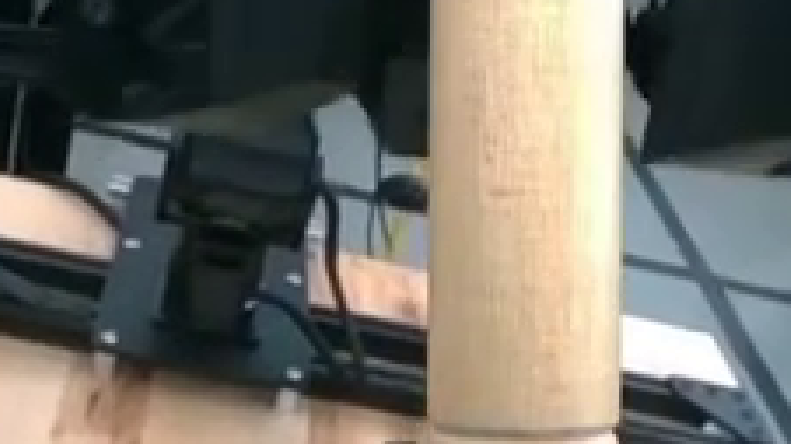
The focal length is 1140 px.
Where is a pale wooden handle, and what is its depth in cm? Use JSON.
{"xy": [516, 127], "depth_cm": 9.6}
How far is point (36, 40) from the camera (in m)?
0.19
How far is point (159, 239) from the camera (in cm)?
73.2
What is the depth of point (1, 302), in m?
0.64
